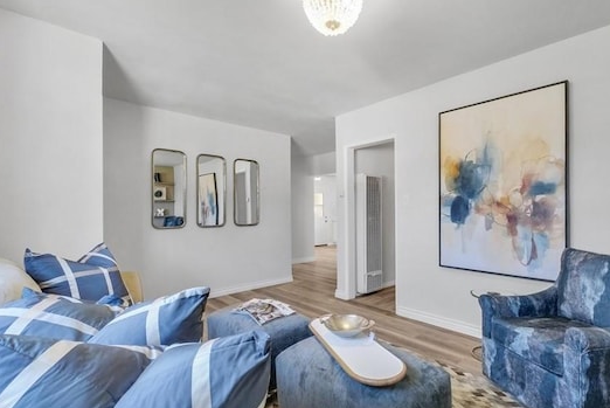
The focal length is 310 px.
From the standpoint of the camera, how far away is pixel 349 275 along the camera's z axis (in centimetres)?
402

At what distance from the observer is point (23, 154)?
2.08 meters

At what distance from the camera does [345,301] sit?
3959mm

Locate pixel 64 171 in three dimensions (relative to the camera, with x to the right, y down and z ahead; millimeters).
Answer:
(-1574, -212, 2211)

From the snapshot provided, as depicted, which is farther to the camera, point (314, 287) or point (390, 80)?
point (314, 287)

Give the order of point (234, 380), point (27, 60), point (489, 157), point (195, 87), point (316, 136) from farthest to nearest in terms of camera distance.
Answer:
point (316, 136)
point (195, 87)
point (489, 157)
point (27, 60)
point (234, 380)

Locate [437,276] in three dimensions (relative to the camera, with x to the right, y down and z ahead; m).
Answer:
(1.33, 0.72, 2.95)

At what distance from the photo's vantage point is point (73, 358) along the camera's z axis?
25.7 inches

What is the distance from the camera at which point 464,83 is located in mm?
2768

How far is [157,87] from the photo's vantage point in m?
3.26

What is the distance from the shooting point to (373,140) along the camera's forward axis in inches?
145

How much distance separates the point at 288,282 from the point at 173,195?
2.18 metres

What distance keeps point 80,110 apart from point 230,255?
2.65 m

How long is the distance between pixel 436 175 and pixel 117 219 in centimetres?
349

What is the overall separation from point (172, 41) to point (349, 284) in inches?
125

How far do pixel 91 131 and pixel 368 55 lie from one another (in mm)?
2121

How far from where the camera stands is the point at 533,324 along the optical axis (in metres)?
1.73

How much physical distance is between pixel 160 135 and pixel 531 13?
150 inches

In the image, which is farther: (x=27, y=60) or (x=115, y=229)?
(x=115, y=229)

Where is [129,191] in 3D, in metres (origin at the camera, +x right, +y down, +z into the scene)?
(-2.00, -0.14, 3.77)

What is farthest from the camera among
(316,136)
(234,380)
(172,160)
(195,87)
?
(316,136)

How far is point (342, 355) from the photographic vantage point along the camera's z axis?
4.69 feet

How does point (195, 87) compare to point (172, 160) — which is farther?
point (172, 160)
